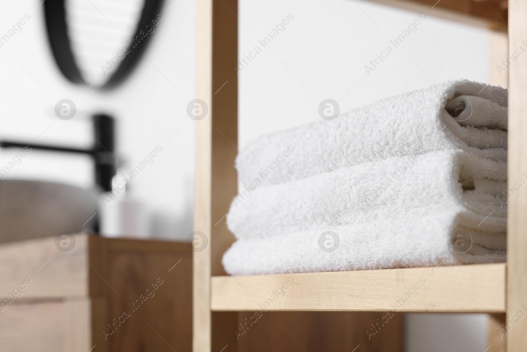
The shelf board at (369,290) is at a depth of 86.0 cm.
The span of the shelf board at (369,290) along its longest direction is 32.0 cm.
